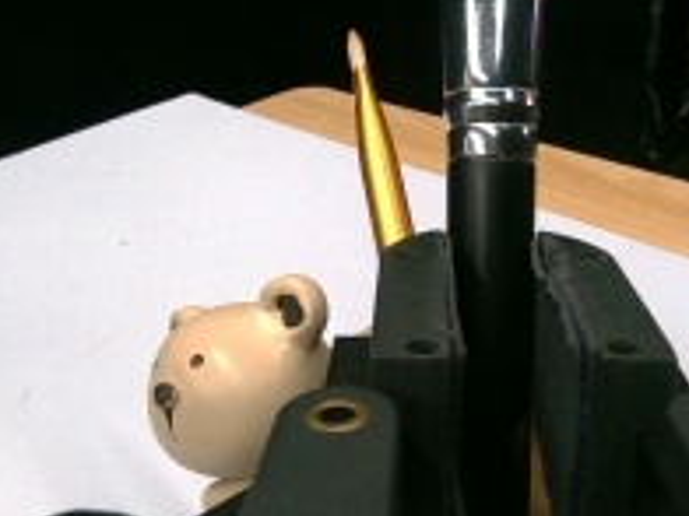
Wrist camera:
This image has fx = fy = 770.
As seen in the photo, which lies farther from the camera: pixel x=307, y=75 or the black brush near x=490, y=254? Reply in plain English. Of pixel x=307, y=75 and the black brush near x=490, y=254, the one sitting further away is pixel x=307, y=75.
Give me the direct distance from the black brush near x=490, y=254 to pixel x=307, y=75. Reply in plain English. The 3D distance between the black brush near x=490, y=254 and pixel x=307, y=75 comes to 133.3 cm.
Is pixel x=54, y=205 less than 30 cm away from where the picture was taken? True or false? false
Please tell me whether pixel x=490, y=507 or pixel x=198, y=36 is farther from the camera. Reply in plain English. Of pixel x=490, y=507 and pixel x=198, y=36, the more distant from the viewpoint is pixel x=198, y=36.
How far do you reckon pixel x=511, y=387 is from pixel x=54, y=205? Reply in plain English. Measured point to point, pixel x=511, y=387 and pixel x=54, y=205 are 35.9 cm apart.
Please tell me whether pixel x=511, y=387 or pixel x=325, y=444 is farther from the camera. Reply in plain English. As for pixel x=511, y=387 and pixel x=325, y=444, the farther away is pixel x=511, y=387.
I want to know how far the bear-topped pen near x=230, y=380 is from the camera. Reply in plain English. From where the picture was taken, the bear-topped pen near x=230, y=380 is about 10.0 cm away.
